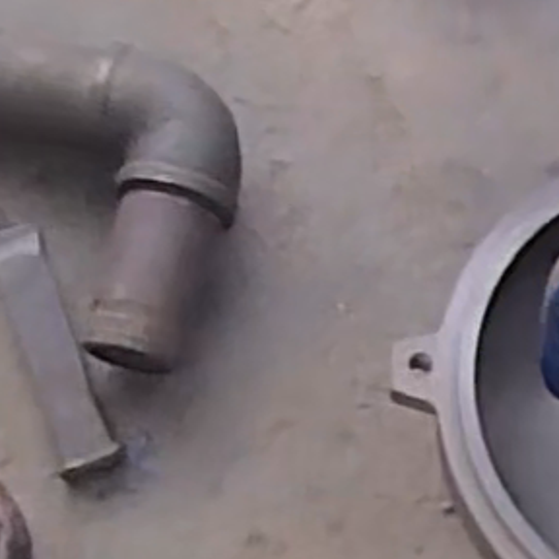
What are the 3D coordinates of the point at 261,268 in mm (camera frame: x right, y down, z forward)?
(-9, -5, 616)

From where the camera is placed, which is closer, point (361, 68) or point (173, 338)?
point (173, 338)

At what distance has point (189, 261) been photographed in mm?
572

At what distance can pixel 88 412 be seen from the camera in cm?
58.8

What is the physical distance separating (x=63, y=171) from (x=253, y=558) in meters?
0.20

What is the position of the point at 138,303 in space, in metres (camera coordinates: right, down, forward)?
(-0.060, 0.011, 0.558)

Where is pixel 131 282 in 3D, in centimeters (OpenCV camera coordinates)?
(-6.4, 0.1, 56.3)

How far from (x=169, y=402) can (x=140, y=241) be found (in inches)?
3.07

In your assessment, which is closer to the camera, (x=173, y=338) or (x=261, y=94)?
(x=173, y=338)

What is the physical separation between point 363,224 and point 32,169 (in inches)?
6.34

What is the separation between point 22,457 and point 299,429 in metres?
0.12

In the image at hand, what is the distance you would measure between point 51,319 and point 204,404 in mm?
82

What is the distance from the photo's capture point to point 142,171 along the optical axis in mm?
576

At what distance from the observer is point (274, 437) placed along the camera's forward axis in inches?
23.03

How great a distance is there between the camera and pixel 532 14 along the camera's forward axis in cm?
66.4

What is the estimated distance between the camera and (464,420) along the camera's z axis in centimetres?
47.5

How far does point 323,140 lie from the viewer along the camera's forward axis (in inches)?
25.30

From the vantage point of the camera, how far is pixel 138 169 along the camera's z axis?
1.892ft

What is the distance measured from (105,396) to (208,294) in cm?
6.8

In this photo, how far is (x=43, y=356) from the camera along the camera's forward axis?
1.961 ft
